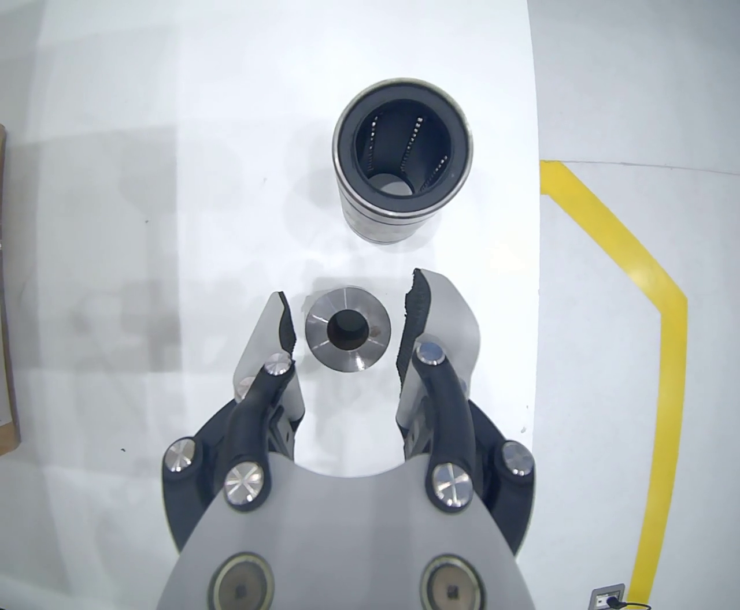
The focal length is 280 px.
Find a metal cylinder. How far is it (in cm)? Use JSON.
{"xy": [402, 145], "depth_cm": 12.9}
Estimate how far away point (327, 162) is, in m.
0.166
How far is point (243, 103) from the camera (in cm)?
16.6
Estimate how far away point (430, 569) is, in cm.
4.6
